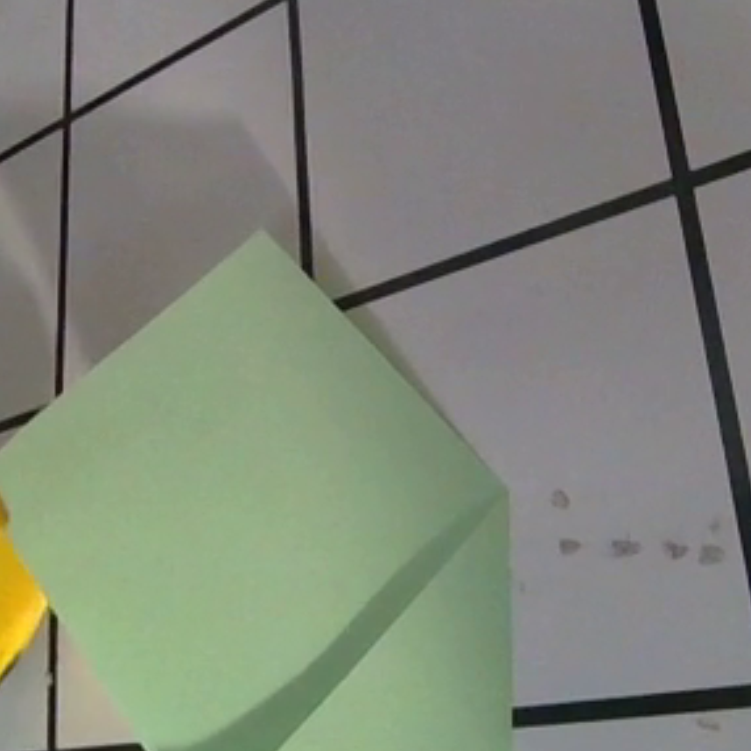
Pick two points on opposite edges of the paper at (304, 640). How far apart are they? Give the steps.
Actual size ≈ 9.5 cm
Edges: (131, 724), (505, 545)
Apparent size = √((505 − 131)² + (724 − 545)²) = 415 px
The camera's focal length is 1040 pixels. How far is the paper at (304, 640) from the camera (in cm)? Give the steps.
Depth = focal length × actual size ÷ apparent size = 1040 × 9.5 ÷ 415 = 23.8 cm
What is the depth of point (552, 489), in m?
0.214
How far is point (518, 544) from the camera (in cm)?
21.6
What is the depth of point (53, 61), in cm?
35.9
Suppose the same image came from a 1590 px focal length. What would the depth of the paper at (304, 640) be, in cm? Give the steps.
Depth = focal length × actual size ÷ apparent size = 1590 × 9.5 ÷ 415 = 36.4 cm
